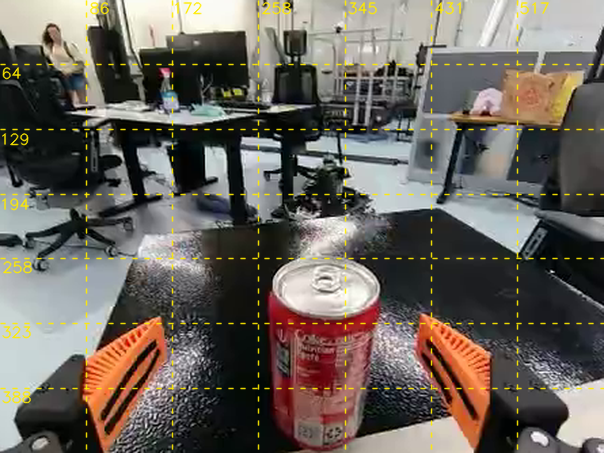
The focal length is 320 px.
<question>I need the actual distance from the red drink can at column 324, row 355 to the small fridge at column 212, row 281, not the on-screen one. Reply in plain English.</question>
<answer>22.5 centimeters</answer>
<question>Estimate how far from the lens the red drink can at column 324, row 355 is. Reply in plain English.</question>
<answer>Approximately 14.7 centimeters.</answer>
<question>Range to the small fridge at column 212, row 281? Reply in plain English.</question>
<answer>Roughly 34.5 centimeters.</answer>
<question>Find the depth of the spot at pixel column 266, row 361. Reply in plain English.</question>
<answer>I'd estimate 24.4 centimeters.</answer>
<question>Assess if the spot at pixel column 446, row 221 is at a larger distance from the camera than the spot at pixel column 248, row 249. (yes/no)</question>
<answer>Yes.</answer>
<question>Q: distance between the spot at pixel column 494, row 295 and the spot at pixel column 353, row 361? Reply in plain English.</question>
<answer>Best guess: 24.3 centimeters.</answer>
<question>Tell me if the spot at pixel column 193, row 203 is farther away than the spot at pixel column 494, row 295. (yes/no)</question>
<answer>Yes.</answer>
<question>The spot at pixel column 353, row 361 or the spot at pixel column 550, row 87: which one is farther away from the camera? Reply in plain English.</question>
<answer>The spot at pixel column 550, row 87 is deeper.</answer>
